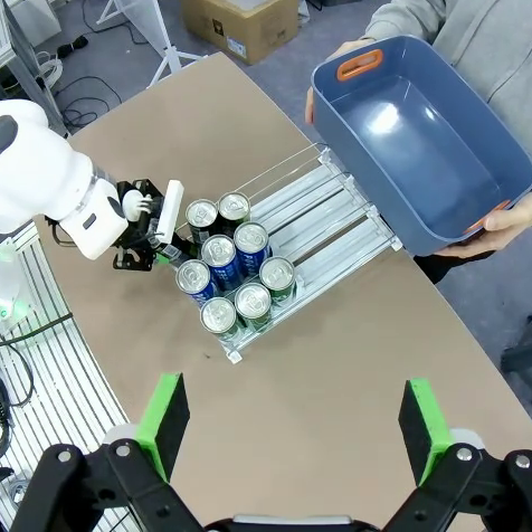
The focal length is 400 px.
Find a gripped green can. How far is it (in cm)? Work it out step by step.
Pixel: (277, 274)
Opposite edges: (277, 257), (277, 302)
Span in the image = 302 - 257 = 45 px
True span ≈ 7.1 cm
Depth = focal length · true span / span in the image = 400 · 7.1 / 45 = 63.1 cm
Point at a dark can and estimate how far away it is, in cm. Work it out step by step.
Pixel: (217, 249)
Opposite edges: (210, 267), (237, 257)
Span in the image = √((237 - 210)² + (267 - 257)²) = 29 px
True span ≈ 4.3 cm
Depth = focal length · true span / span in the image = 400 · 4.3 / 29 = 59.3 cm
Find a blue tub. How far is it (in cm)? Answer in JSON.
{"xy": [428, 152], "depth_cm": 55.6}
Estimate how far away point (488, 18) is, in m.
0.44
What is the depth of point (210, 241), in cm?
59.5
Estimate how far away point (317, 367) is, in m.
0.68
